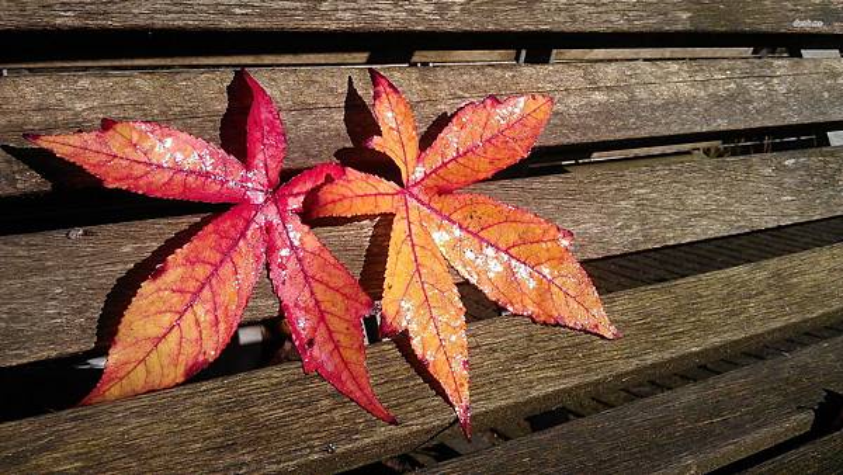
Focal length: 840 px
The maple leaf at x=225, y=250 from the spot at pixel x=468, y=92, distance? 0.153m.
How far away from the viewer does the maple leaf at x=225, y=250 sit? 0.293m.
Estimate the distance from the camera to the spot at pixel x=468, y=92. 0.393m.
